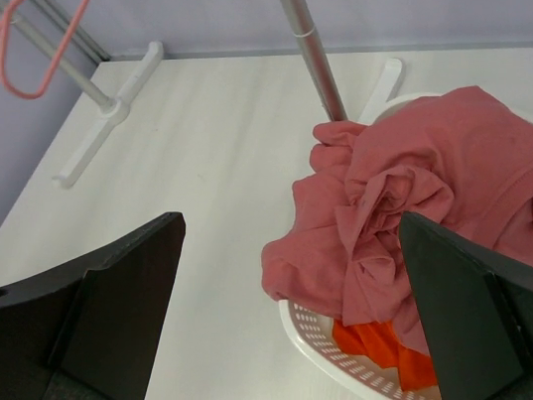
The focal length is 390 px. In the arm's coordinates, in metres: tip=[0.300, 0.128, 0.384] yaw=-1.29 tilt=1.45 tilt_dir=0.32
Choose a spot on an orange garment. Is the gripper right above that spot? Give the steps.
Orange garment: at (384, 347)
Spot straight below the gripper: (384, 344)
Error right in the picture ≈ -0.001 m
Error up in the picture ≈ -0.003 m
Picture right, in the arm's axes = (cos(yaw), sin(yaw)) = (cos(-1.29), sin(-1.29)) = (0.277, -0.961)
Picture up, in the arm's axes = (-sin(yaw), cos(yaw)) = (0.961, 0.277)
Move = error right × picture right + error up × picture up = -0.001 × (0.277, -0.961) + (-0.003) × (0.961, 0.277) = (-0.003, 0.000) m
New position = tip + move = (0.300, 0.128) + (-0.003, 0.000) = (0.297, 0.128) m
Length of the move = √((-0.003)² + 0.000²) = 0.003 m
Lined up (within 0.02 m)? 0.003 < 0.02, so yes
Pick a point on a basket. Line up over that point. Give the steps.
Basket: at (321, 342)
Spot straight below the gripper: (384, 344)
Error right in the picture ≈ -0.068 m
Error up in the picture ≈ 0.003 m
Picture right, in the arm's axes = (cos(yaw), sin(yaw)) = (cos(-1.29), sin(-1.29)) = (0.277, -0.961)
Picture up, in the arm's axes = (-sin(yaw), cos(yaw)) = (0.961, 0.277)
Move = error right × picture right + error up × picture up = -0.068 × (0.277, -0.961) + 0.003 × (0.961, 0.277) = (-0.016, 0.066) m
New position = tip + move = (0.300, 0.128) + (-0.016, 0.066) = (0.284, 0.194) m
Length of the move = √((-0.016)² + 0.066²) = 0.068 m
Lined up before the move (within 0.02 m)? 0.068 ≥ 0.02, so no
